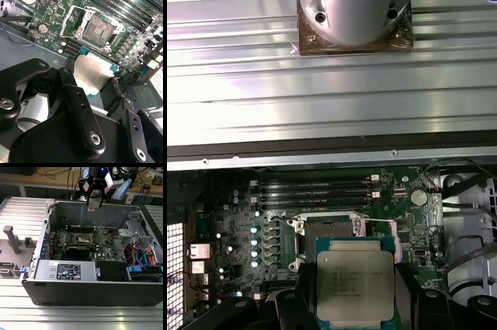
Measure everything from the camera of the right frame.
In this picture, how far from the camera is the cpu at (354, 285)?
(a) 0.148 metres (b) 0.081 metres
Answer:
(a) 0.148 metres
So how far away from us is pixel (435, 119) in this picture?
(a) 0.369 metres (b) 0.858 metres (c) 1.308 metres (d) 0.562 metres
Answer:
(a) 0.369 metres
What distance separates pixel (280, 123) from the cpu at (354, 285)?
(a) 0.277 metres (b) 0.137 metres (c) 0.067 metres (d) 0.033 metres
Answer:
(a) 0.277 metres
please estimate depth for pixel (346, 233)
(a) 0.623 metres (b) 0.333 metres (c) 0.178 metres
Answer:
(b) 0.333 metres
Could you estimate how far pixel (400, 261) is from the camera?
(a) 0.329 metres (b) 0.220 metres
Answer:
(a) 0.329 metres
